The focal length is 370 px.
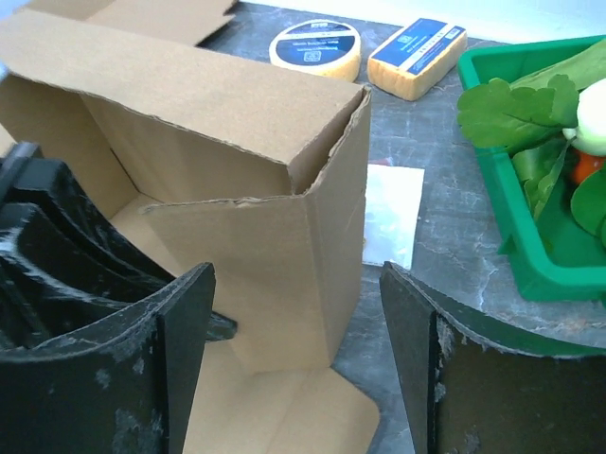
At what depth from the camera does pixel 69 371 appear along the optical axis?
0.187 ft

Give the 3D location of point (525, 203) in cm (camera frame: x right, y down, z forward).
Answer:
(15.2, -1.6, 24.8)

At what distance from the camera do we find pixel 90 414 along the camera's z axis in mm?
63

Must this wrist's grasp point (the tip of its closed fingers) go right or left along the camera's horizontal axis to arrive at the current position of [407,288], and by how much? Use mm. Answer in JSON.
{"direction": "right", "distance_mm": 36}

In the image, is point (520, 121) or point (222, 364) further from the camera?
point (222, 364)

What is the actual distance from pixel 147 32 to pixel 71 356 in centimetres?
65.1

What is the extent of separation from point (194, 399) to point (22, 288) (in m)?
0.170

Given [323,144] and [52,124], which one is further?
[52,124]

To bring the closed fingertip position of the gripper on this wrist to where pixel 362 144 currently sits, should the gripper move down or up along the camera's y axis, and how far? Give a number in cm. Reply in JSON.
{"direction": "up", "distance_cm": 5.5}

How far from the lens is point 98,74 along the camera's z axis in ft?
0.612

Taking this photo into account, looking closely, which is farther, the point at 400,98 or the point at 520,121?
the point at 400,98

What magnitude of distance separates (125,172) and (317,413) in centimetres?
27.7

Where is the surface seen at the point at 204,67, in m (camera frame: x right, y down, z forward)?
(-0.047, -0.077, 0.176)

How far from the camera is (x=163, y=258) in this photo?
13.00 inches

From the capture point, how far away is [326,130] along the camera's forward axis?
14.0 centimetres

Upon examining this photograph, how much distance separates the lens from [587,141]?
0.255 meters

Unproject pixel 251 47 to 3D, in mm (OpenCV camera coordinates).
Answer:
(-71, -254, 520)

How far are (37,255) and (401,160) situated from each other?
1.034ft

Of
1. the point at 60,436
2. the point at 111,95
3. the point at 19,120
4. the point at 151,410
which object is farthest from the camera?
the point at 19,120

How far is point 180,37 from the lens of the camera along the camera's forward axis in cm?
55.7

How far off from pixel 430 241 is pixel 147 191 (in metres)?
0.273

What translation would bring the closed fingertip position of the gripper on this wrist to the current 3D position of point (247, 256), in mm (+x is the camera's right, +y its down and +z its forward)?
(-20, -6, 5)

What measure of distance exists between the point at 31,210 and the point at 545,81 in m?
0.383

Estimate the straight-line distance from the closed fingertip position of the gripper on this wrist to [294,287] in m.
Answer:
0.024

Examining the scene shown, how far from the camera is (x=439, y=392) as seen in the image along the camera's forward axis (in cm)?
9.1

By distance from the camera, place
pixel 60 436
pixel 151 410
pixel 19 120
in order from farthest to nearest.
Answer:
pixel 19 120 > pixel 151 410 > pixel 60 436

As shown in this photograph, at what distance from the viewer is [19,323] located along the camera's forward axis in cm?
13.5
